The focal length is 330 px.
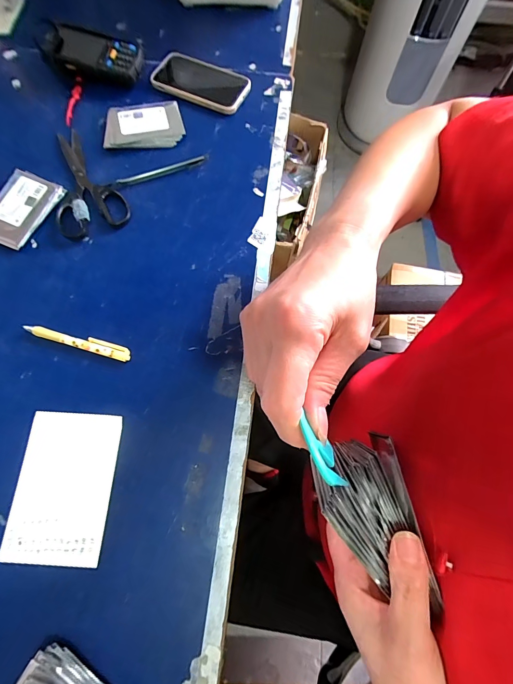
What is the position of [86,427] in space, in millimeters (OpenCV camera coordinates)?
(-190, 96, 368)

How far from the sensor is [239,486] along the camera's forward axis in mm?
349

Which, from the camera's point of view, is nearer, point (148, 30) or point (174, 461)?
point (174, 461)

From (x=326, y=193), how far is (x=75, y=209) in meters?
1.266

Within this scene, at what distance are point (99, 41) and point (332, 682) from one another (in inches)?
38.32

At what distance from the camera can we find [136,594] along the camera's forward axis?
318 mm

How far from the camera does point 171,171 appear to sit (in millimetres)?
482

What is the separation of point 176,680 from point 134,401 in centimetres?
26.0

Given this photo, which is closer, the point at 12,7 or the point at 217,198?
the point at 217,198

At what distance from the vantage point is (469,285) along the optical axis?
0.301 metres

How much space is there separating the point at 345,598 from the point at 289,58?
770 millimetres

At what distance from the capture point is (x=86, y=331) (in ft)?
1.309

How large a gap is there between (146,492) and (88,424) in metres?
0.100

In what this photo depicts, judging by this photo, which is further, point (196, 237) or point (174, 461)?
point (196, 237)

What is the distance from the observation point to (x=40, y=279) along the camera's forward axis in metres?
0.426

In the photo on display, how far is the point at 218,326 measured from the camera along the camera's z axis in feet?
1.332

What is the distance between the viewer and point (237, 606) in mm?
474

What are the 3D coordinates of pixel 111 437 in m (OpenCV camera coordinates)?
(-0.161, 0.107, 0.364)

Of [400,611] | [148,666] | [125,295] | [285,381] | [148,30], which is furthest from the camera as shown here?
[148,30]

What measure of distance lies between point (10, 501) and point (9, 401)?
0.108 m

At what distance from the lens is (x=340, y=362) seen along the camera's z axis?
18.0 cm

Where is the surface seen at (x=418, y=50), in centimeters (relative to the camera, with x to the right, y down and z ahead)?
(55.7, -100.5, 112.9)

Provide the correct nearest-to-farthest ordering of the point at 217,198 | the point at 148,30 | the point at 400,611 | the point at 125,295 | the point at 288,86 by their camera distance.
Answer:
the point at 400,611, the point at 125,295, the point at 217,198, the point at 288,86, the point at 148,30
